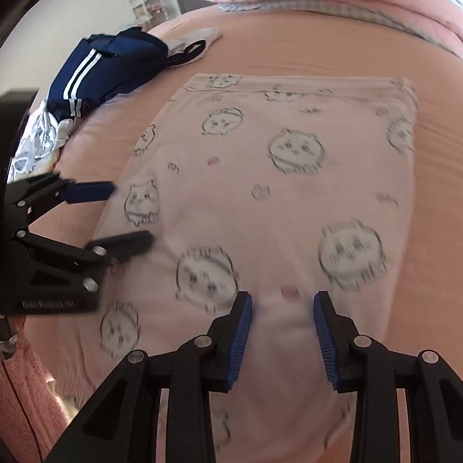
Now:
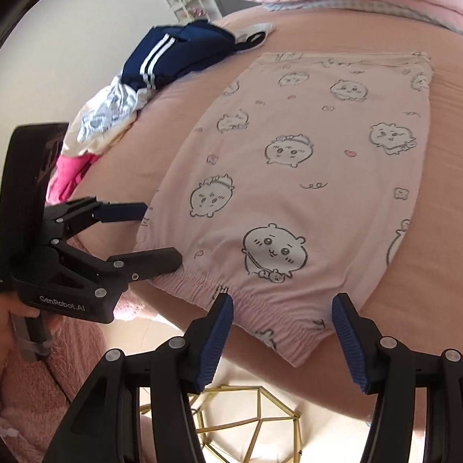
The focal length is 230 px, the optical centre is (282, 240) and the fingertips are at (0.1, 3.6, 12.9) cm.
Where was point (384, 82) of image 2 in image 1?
[347, 129]
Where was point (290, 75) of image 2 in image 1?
[218, 115]
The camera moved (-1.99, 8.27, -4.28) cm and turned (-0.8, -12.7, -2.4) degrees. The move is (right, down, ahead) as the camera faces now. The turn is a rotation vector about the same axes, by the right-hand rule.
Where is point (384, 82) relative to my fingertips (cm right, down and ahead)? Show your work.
Same point in image 1: (347, 129)
Lens distortion: too large to triangulate
Estimated depth ≈ 18.0 cm
Right of the camera ≈ 10.6 cm
Down from the camera ≈ -16.5 cm
Offset = (right, down, depth) - fingertips = (10.6, -16.5, 18.0) - (0.1, 3.6, 12.9) = (10.5, -20.1, 5.1) cm
Is that point where the fingertips would close? no
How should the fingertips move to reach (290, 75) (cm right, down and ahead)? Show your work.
Same point in image 1: (218, 115)
Lens distortion: too large to triangulate
Estimated depth ≈ 22.2 cm
Right of the camera ≈ 0.9 cm
Down from the camera ≈ -19.7 cm
Offset = (right, down, depth) - fingertips = (0.9, -19.7, 22.2) - (0.1, 3.6, 12.9) = (0.8, -23.3, 9.3) cm
Is that point where the fingertips would close? no
